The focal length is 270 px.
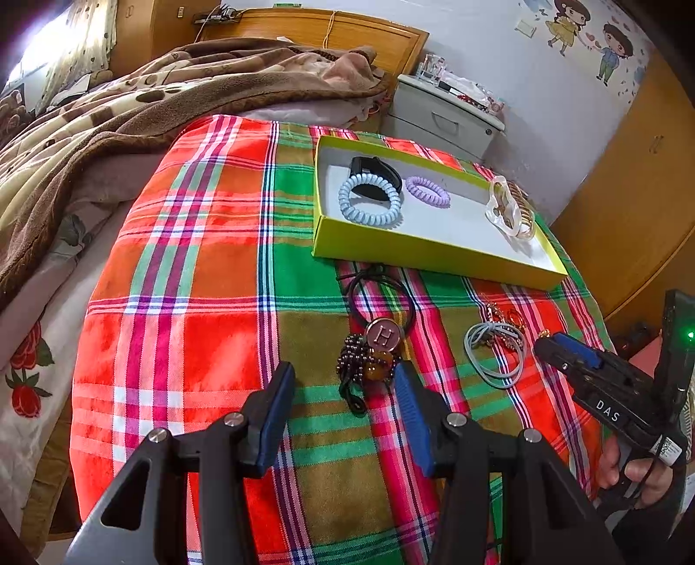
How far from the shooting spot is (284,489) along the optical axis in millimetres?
98

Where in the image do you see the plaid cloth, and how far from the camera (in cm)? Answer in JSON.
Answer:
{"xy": [182, 278], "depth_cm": 14.3}

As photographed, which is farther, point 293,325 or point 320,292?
point 320,292

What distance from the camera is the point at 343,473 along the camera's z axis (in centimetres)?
10.9

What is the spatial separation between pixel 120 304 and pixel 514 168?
1520mm

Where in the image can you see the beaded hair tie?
(362, 370)

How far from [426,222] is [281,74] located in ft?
1.73

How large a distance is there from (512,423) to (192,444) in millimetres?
185

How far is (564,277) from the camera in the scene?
8.72 inches

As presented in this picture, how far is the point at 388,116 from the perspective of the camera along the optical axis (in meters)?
0.78

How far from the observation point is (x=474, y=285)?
211 millimetres

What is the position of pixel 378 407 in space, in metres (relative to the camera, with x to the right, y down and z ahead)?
(0.019, 0.058, 0.134)

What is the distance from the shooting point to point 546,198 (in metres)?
1.05

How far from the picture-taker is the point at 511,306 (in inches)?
8.07

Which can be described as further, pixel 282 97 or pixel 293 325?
pixel 282 97

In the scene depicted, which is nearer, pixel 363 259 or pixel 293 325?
pixel 293 325

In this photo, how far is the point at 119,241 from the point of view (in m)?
0.14

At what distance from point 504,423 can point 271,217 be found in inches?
8.83

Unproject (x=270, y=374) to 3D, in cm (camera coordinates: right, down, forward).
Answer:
(-3.7, 3.8, 12.7)
